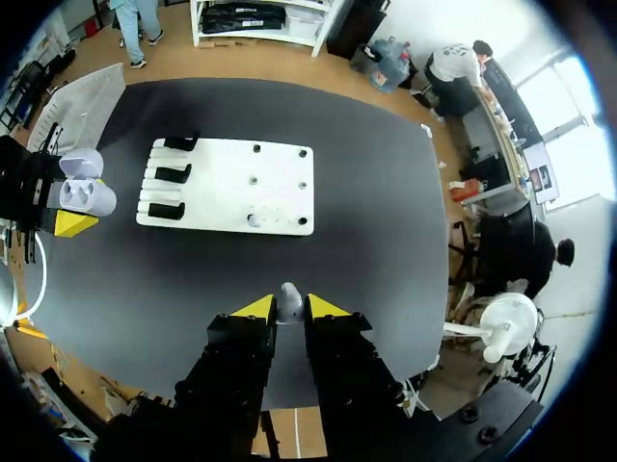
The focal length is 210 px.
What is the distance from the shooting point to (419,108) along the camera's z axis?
5.545 feet

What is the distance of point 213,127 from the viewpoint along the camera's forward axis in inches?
12.80

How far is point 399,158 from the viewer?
41.9 centimetres

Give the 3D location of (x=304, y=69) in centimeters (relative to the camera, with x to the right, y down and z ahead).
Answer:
(5.8, -130.0, 135.4)

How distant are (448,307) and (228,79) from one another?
6.998ft

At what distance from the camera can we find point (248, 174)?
0.319m

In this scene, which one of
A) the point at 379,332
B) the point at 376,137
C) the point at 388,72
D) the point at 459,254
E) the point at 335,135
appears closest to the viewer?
the point at 379,332

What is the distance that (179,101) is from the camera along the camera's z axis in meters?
0.317

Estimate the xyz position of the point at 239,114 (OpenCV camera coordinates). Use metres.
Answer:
(-0.111, -0.213, 0.342)

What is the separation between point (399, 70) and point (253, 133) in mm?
1733

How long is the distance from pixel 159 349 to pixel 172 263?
0.526 ft

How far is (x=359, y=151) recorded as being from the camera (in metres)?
0.390

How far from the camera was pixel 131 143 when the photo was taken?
0.914 feet

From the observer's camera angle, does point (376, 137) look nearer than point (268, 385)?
No

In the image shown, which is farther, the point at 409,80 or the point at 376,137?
the point at 409,80

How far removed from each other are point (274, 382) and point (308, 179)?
0.363 meters

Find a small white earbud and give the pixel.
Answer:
(288, 300)

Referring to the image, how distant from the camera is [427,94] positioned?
162.1 cm
